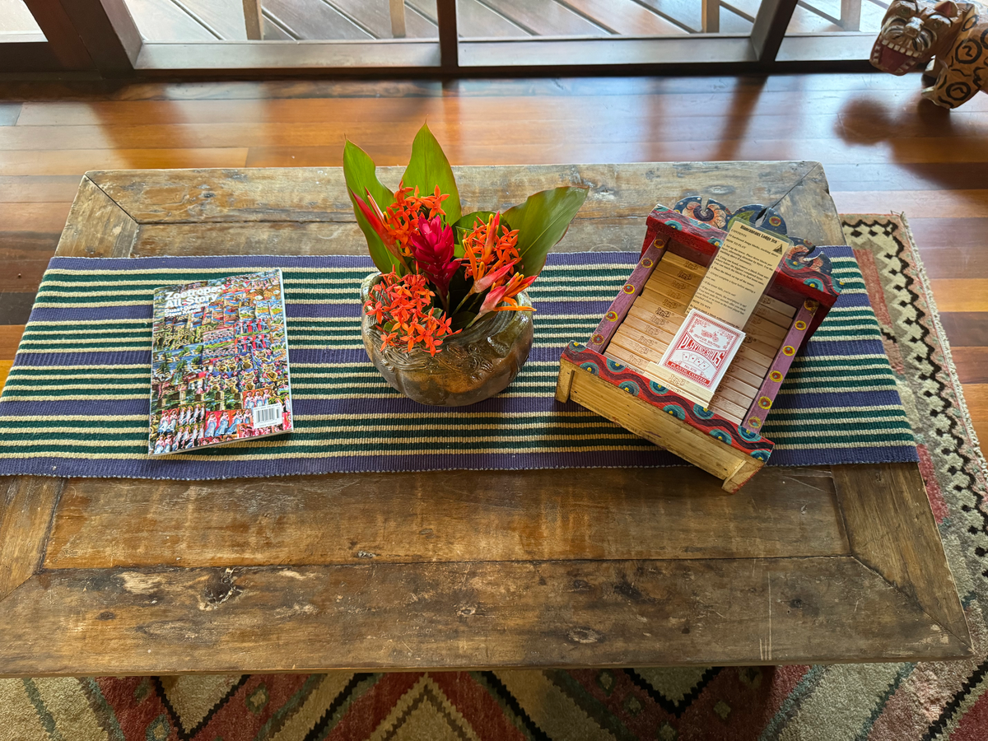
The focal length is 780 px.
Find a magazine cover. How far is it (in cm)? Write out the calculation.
Pixel: (219, 362)
Edges: (196, 448), (241, 276)
Size in the image = √((241 − 196)² + (448 − 276)²) = 178 px
Actual size ≈ 23.7 cm
Depth = focal length × actual size / size in the image = 780 × 23.7 / 178 = 103.9 cm
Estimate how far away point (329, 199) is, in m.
1.20
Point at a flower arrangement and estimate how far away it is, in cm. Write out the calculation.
Pixel: (448, 246)
Edges: (365, 236), (544, 258)
Size in the image = √((544 − 365)² + (258 − 236)²) = 180 px
Actual size ≈ 19.4 cm
Depth = focal length × actual size / size in the image = 780 × 19.4 / 180 = 84.1 cm
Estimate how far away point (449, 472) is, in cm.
98.6
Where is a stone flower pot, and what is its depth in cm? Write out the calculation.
Pixel: (455, 357)
Edges: (370, 360), (528, 351)
Size in the image = √((528 − 370)² + (360 − 351)²) = 158 px
Actual size ≈ 19.0 cm
Depth = focal length × actual size / size in the image = 780 × 19.0 / 158 = 93.8 cm
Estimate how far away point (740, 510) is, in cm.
96.0
